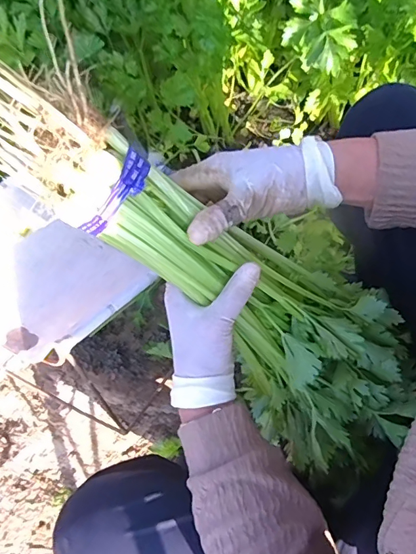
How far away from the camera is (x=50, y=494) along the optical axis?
0.889 metres

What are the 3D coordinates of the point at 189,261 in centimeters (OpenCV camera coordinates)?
(-1.2, -0.9, 34.1)

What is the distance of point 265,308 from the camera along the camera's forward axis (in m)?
0.374

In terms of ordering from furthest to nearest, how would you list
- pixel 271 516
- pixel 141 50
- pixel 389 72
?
1. pixel 141 50
2. pixel 389 72
3. pixel 271 516

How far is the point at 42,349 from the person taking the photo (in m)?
0.550

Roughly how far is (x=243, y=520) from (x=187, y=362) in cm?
13.3

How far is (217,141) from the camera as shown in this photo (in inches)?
43.11

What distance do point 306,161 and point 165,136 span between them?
0.740 meters

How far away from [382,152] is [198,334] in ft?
0.653

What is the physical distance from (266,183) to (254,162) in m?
0.020

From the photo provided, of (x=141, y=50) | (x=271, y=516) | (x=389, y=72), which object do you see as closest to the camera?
(x=271, y=516)

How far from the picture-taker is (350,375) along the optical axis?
377 millimetres

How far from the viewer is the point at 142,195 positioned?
0.318 meters

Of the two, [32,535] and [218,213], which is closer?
[218,213]

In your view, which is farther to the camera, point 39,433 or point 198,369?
point 39,433

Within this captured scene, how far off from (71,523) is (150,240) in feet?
0.893

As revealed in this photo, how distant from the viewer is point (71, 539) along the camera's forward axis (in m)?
0.385

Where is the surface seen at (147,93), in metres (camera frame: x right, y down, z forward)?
(-0.108, -0.345, 0.916)

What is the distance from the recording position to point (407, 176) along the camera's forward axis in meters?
0.328

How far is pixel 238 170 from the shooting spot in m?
0.345

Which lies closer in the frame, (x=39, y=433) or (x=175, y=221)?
(x=175, y=221)

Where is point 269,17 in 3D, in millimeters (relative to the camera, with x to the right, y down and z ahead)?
(126, -489, 902)

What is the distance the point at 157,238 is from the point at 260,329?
0.120 m
